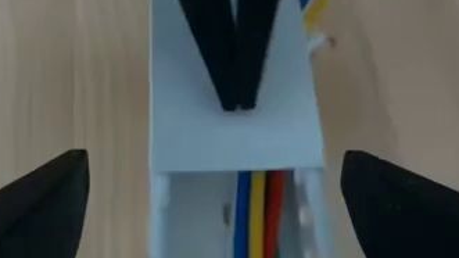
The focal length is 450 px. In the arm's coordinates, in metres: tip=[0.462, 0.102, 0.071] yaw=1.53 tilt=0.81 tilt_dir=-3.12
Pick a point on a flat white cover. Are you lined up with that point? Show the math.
Flat white cover: pixel (237, 121)
Spot straight below the gripper: (222, 219)
Offset right in the image ≈ 0.005 m
Offset up in the image ≈ 0.018 m
Image right, in the arm's axes = (cos(yaw), sin(yaw)) = (cos(1.53), sin(1.53)) = (0.041, 0.999)
Image up, in the arm's axes = (-sin(yaw), cos(yaw)) = (-0.999, 0.041)
Move = offset right × image right + offset up × image up = 0.005 × (0.041, 0.999) + 0.018 × (-0.999, 0.041) = (-0.018, 0.006) m
Target = tip + move = (0.462, 0.102) + (-0.018, 0.006) = (0.444, 0.108) m
Distance to move = √((-0.018)² + 0.006²) = 0.019 m
Lined up (within 0.02 m)? 0.019 < 0.02, so yes
